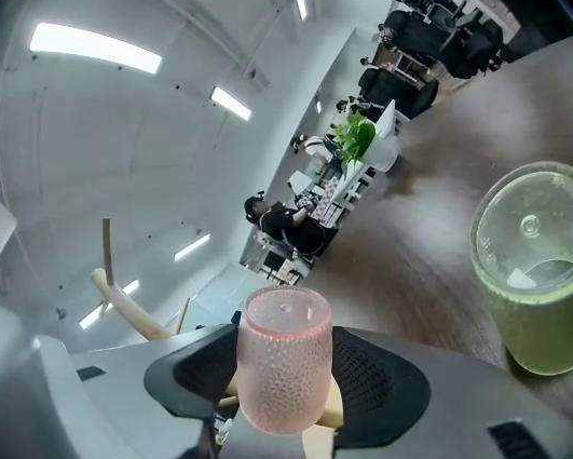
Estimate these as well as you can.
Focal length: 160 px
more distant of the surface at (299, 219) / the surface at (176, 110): The surface at (176, 110).
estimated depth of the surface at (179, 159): 9.5 feet.
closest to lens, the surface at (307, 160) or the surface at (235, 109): The surface at (235, 109).
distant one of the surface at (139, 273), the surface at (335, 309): The surface at (139, 273).
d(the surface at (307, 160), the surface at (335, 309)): 16.1 feet.
